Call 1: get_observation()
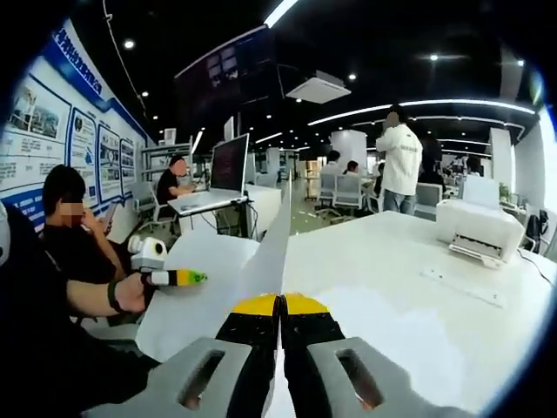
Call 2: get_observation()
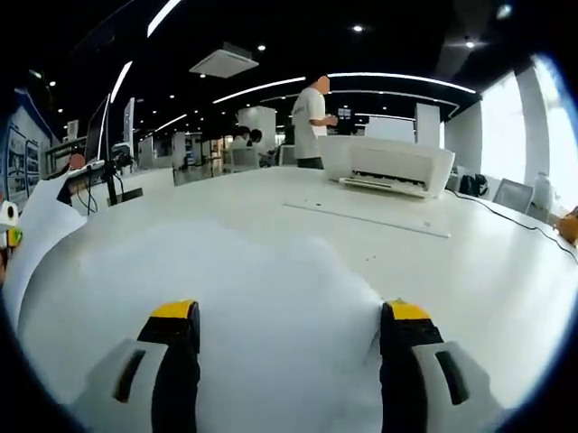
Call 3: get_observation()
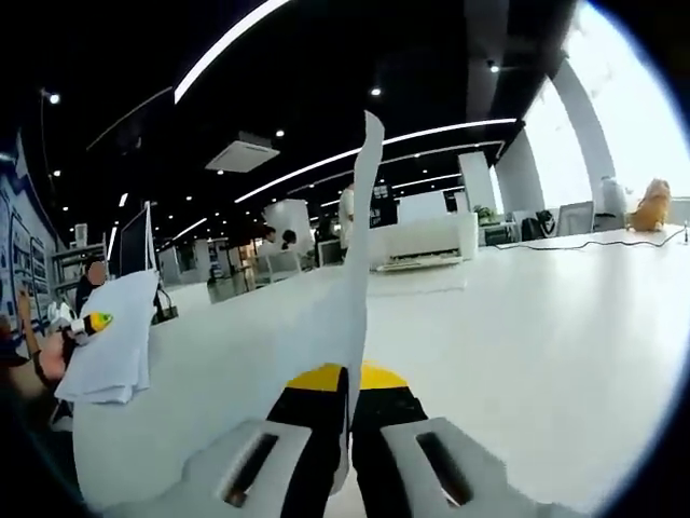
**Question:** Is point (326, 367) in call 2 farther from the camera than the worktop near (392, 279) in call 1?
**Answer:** No

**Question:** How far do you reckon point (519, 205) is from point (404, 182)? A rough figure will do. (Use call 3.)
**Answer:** 10 ft

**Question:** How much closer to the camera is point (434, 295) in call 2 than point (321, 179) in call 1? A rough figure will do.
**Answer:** 10 ft

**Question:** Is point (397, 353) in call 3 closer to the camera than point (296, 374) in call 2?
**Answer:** No

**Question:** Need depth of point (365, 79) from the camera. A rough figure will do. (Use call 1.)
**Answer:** 8 ft

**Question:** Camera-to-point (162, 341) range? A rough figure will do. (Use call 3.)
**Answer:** 1 ft

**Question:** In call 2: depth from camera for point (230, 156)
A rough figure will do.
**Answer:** 9 ft

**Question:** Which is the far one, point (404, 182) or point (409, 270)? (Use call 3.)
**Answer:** Point (404, 182)

